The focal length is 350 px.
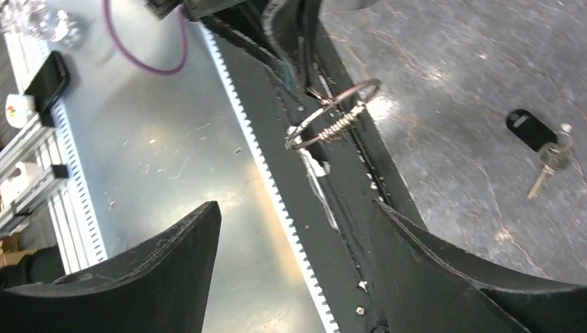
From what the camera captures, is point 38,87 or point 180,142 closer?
point 180,142

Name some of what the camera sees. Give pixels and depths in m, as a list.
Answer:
- small silvery key [544, 172]: 0.315 m

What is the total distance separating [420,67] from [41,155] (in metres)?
0.718

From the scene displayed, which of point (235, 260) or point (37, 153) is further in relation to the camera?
point (37, 153)

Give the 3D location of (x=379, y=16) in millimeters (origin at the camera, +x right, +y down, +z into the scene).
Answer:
(96, -167, 390)

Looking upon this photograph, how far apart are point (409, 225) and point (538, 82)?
0.297 meters

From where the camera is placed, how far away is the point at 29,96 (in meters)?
0.677

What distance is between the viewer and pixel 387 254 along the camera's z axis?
11.6 centimetres

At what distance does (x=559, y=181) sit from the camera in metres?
0.310

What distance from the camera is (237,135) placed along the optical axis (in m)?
0.474

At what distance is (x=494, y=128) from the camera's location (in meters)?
0.335

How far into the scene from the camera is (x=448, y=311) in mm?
69

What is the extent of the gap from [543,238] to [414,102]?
0.175 m

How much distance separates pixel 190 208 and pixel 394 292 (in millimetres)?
440

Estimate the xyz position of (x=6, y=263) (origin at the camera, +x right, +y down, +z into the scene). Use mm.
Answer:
(-696, 235, 859)

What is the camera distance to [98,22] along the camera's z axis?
2.046ft

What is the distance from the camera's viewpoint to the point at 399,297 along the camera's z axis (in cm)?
10.3
